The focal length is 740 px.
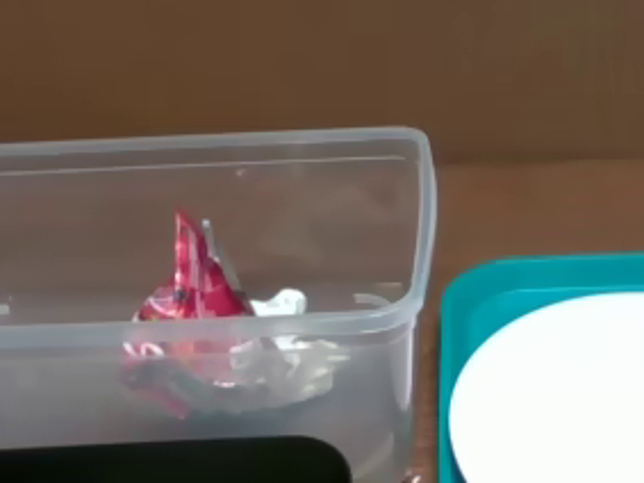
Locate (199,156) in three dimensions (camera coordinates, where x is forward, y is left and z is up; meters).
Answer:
(0.427, 0.067, 0.047)

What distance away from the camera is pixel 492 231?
0.502 metres

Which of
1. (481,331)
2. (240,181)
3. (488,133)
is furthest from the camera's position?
(488,133)

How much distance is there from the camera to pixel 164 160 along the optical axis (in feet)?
1.418

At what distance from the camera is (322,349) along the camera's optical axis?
26.6cm

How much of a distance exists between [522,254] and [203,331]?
0.266 metres

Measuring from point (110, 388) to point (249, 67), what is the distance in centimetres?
38.4

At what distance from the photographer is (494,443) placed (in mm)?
306

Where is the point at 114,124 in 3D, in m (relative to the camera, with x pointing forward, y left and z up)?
(0.675, 0.176, 0.101)

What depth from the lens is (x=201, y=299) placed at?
14.22 inches

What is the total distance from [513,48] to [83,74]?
35.8cm

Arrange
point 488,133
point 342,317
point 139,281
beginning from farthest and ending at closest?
1. point 488,133
2. point 139,281
3. point 342,317

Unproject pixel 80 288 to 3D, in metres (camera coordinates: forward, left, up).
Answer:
(0.483, 0.147, -0.029)

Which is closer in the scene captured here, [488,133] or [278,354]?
[278,354]

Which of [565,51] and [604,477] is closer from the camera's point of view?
[604,477]

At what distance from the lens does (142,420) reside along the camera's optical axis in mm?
296

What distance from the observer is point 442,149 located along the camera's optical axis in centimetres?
61.5

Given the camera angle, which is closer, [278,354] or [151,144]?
[278,354]

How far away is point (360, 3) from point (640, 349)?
346mm

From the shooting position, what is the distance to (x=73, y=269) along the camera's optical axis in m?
0.477

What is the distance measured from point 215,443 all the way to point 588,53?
0.425 meters

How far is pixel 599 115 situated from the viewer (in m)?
0.572

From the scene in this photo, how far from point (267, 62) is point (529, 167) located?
22.8 centimetres
